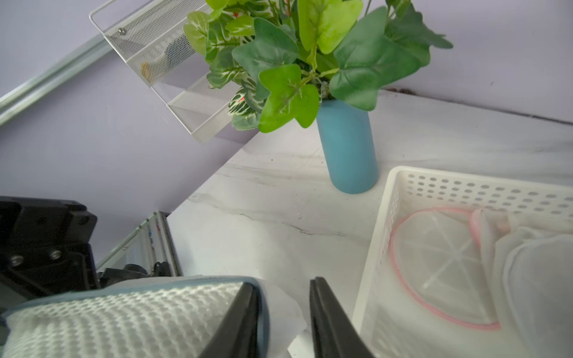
Prompt: Looking at this frame, how far are the fingertips from the blue vase at (345, 131)?
Response: 26.4 cm

Prompt: In the gripper's own frame, what is the left/right and up/down move toward the white basket at (400, 330)?
Response: 16.4 cm to the right, 22.1 cm down

Prompt: What's the approach distance from the fingertips to the white basket at (400, 330)?
Response: 10.0 cm

